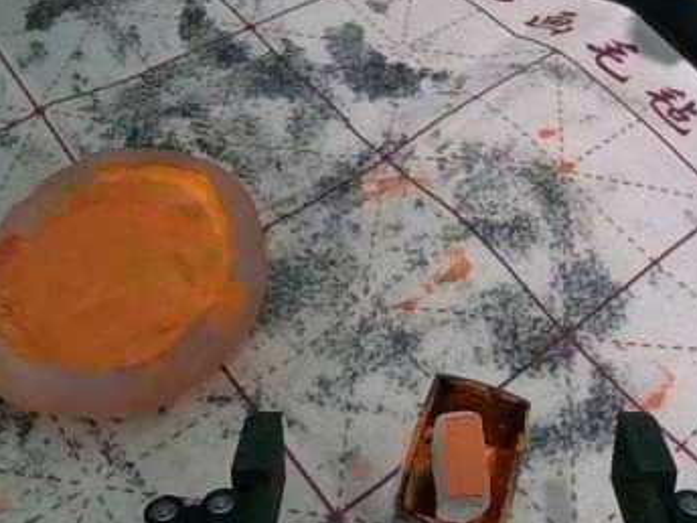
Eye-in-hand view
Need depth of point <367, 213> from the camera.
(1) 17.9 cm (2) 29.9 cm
2
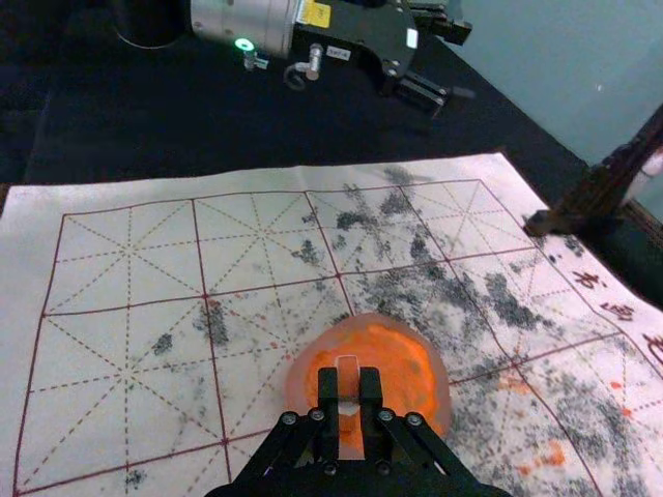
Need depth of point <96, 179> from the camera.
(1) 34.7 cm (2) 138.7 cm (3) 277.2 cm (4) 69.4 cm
1
